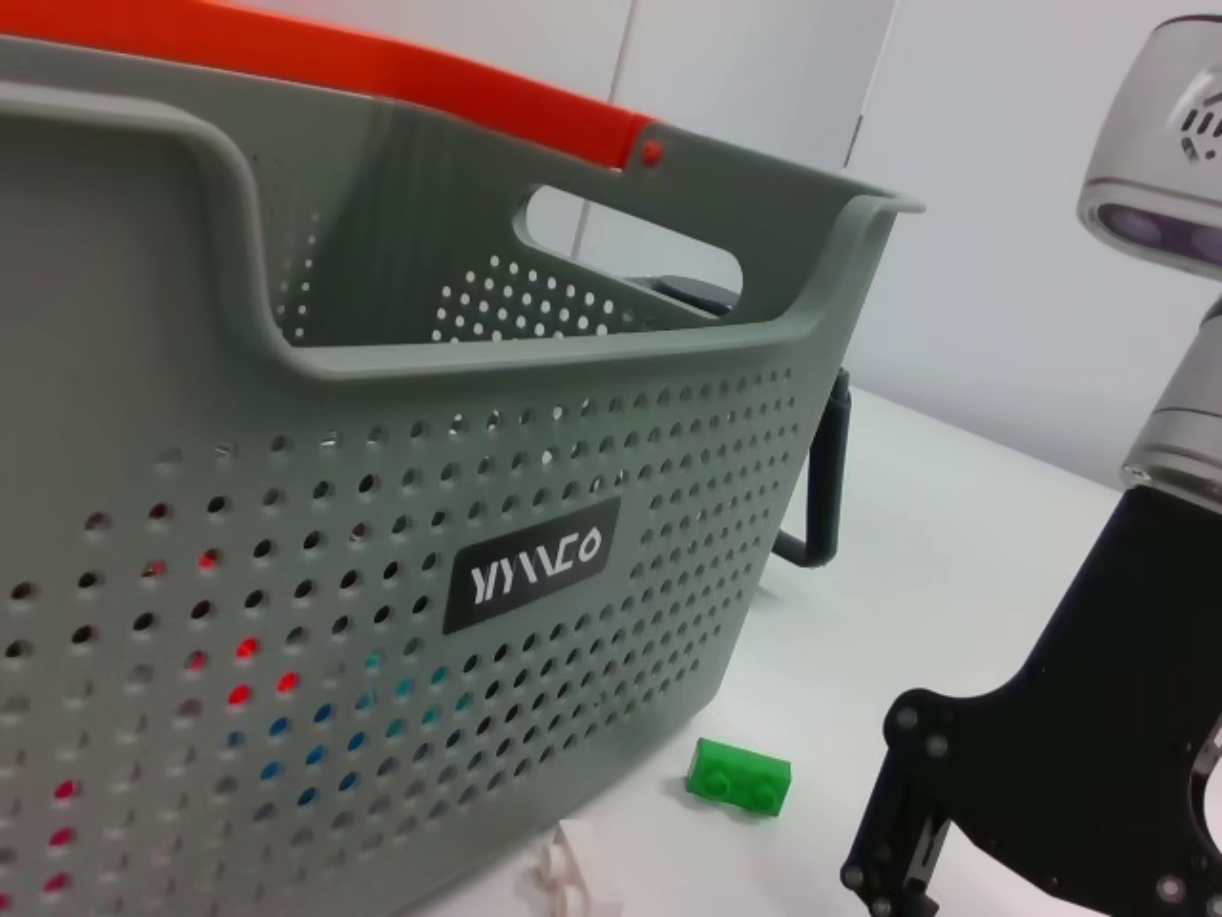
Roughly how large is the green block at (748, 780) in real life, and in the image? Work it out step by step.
True span ≈ 3.1 cm
Endpoints: (691, 763), (784, 791)
Span in the image = √((784 − 691)² + (791 − 763)²) = 97 px
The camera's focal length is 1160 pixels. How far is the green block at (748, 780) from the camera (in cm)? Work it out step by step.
Depth = focal length × true span / span in the image = 1160 × 3.1 / 97 = 37.1 cm
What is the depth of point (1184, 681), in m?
0.233
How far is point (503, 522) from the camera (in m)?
0.253
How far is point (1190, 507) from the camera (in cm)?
23.1
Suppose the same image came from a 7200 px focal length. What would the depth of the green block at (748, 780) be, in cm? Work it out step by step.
Depth = focal length × true span / span in the image = 7200 × 3.1 / 97 = 230.1 cm
